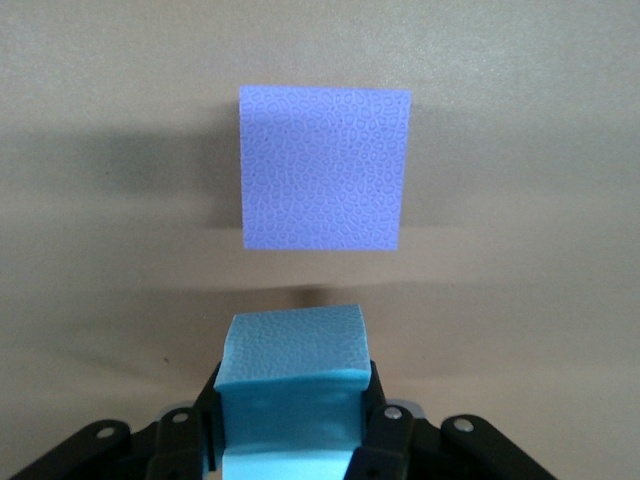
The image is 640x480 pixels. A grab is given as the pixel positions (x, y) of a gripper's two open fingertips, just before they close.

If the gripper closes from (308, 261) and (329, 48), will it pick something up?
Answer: Yes

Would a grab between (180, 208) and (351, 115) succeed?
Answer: No

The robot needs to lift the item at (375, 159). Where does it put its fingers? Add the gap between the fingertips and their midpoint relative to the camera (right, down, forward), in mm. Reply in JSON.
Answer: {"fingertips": [[223, 160], [410, 166]], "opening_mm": 80, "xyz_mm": [-2, -33, 165]}

